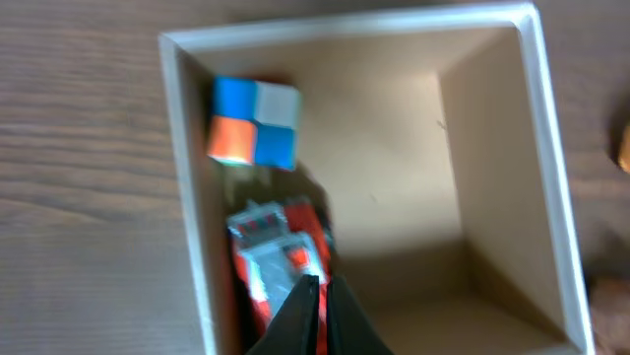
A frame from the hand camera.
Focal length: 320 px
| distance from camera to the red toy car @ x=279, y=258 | 16.4 cm |
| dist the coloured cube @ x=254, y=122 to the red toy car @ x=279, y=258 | 8.2 cm |
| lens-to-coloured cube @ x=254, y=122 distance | 19.2 cm |
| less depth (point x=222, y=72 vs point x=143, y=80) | point x=222, y=72 |
